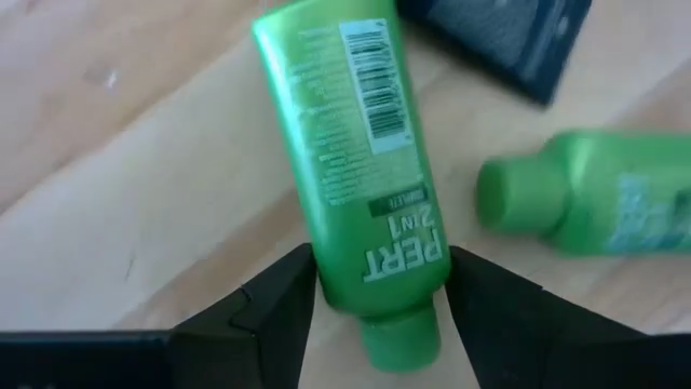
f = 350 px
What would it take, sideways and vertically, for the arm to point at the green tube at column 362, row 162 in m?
left 0.007 / up 0.035
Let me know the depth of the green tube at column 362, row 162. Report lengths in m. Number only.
0.083
